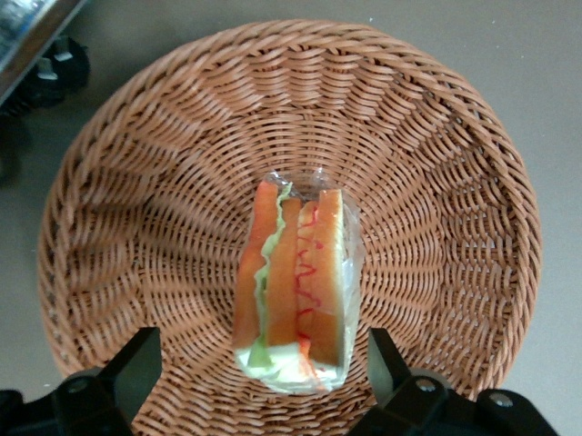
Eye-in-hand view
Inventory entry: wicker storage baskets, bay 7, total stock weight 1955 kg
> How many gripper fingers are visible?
Two
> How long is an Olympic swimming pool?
50 metres
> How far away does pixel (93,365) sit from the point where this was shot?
It's roughly 20.7 centimetres from the lens.
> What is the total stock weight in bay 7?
The total stock weight in bay 7 is 1955 kg.
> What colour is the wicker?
The wicker is light reddish-brown.
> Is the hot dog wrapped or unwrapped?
Wrapped in clear plastic
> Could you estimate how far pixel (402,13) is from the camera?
Around 23.7 centimetres.
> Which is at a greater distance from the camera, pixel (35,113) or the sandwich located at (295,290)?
Pixel (35,113) is farther.
